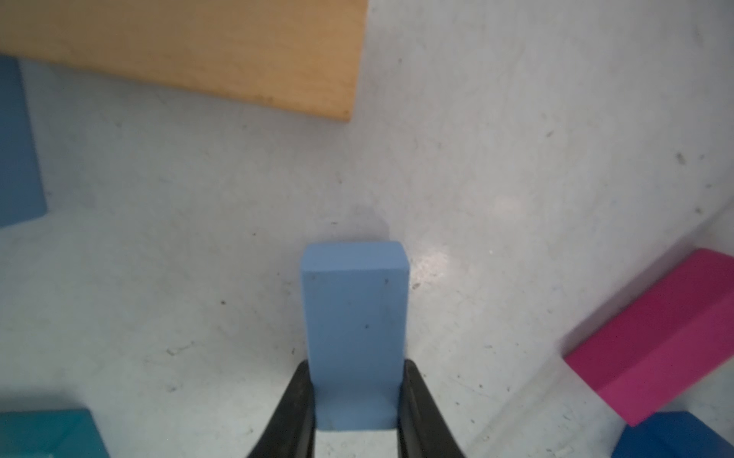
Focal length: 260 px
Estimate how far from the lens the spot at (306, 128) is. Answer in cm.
7.0 cm.

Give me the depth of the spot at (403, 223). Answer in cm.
8.1 cm.

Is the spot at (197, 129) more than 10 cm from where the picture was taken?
No.

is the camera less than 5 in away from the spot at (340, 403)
Yes.

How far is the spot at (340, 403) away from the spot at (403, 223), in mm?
56 mm.

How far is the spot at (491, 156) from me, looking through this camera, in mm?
76 mm.

